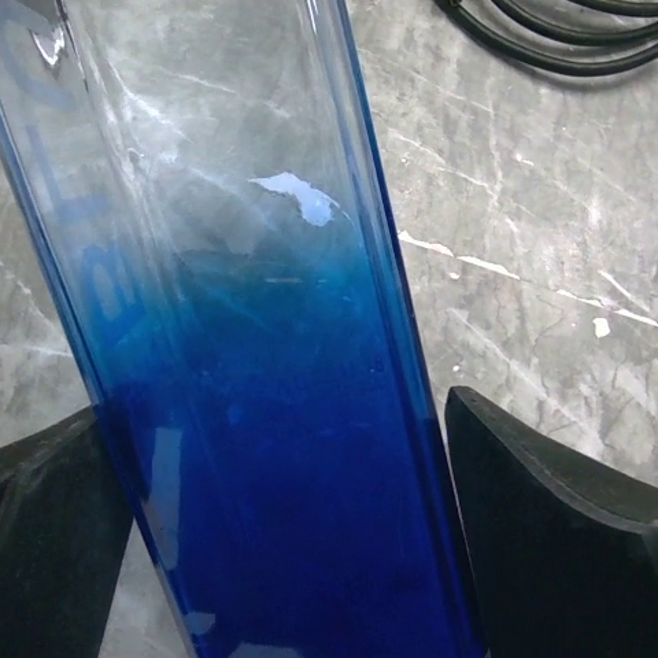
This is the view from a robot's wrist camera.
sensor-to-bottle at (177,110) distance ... 93 millimeters
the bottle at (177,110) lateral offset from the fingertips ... 17 millimeters to the left
